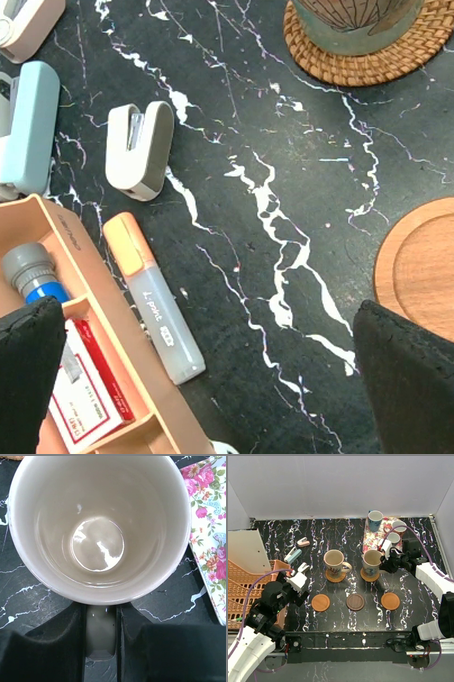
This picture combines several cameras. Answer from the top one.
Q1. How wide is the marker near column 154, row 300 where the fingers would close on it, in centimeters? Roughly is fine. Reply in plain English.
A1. The marker near column 154, row 300 measures 2 cm across.

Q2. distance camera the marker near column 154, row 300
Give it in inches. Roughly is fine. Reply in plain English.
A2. Along the camera's viewing axis, the marker near column 154, row 300 is 12 in out.

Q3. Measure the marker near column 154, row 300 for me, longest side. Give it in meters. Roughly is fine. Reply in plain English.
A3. The span of the marker near column 154, row 300 along its longest direction is 0.12 m.

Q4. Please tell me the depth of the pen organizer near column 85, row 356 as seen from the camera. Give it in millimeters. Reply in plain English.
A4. The pen organizer near column 85, row 356 appears at a camera distance of 277 mm.

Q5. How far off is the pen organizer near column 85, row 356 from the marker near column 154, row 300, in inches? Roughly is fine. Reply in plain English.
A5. The estimated distance from the pen organizer near column 85, row 356 to the marker near column 154, row 300 is 2 in.

